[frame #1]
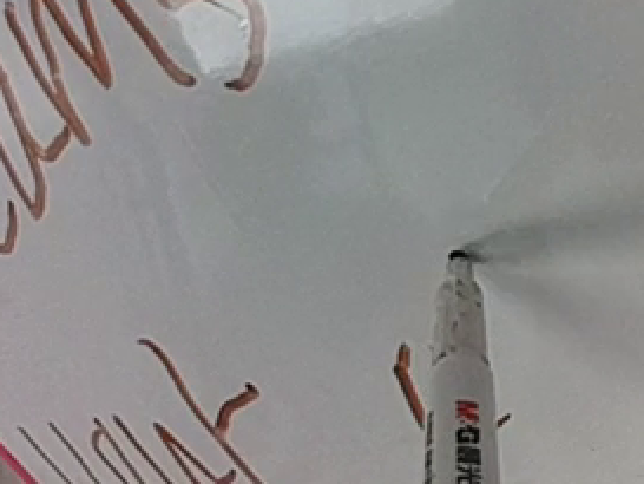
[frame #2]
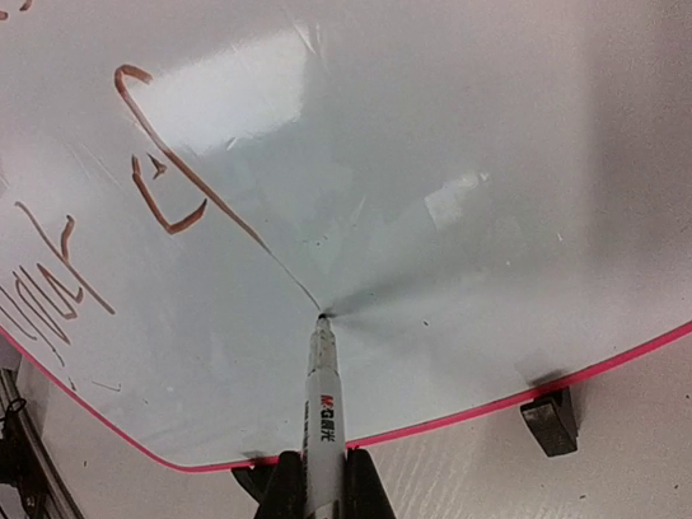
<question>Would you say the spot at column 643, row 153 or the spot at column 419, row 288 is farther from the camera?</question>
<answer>the spot at column 419, row 288</answer>
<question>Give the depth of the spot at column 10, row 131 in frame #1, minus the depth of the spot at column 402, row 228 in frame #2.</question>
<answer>2.1 in</answer>
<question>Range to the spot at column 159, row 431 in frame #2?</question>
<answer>8.9 in</answer>
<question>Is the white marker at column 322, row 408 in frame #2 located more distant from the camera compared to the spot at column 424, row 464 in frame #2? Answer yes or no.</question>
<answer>no</answer>
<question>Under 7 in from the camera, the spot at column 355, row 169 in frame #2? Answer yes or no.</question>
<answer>yes</answer>
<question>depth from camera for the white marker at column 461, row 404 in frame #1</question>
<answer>4.3 in</answer>
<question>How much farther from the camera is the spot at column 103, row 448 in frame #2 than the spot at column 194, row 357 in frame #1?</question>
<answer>6.3 in</answer>
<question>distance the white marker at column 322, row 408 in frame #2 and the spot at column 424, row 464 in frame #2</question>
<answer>4.7 in</answer>
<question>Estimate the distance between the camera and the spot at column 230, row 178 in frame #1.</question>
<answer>6.2 in</answer>
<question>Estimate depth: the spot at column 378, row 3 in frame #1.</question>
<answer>5.0 in</answer>
